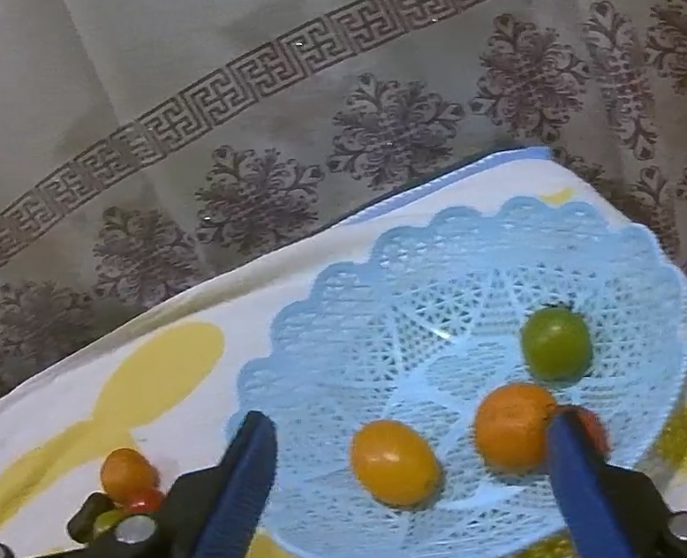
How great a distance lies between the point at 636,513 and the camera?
0.074 meters

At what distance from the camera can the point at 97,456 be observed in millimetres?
390

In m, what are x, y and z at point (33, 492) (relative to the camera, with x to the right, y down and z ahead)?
(-0.275, 0.180, 0.390)

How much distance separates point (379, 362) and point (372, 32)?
1.060ft

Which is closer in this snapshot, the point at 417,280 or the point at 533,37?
the point at 417,280

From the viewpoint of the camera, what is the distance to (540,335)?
0.767 ft

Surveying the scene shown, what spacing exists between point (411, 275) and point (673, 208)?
0.331 metres

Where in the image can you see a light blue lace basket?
(326, 326)

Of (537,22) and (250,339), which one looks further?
(537,22)

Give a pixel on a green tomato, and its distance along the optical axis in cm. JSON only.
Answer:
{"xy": [555, 343], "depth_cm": 22.8}

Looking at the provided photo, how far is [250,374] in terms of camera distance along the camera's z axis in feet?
0.904

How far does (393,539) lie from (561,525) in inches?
3.30

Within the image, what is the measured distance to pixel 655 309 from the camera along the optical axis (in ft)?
0.652

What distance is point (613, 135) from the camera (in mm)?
440

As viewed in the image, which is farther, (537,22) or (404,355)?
(537,22)

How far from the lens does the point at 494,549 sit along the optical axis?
0.141 m

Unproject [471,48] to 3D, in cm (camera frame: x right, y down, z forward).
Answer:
(11.7, -22.2, 47.7)

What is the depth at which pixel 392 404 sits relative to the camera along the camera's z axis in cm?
28.6

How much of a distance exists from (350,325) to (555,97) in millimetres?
361
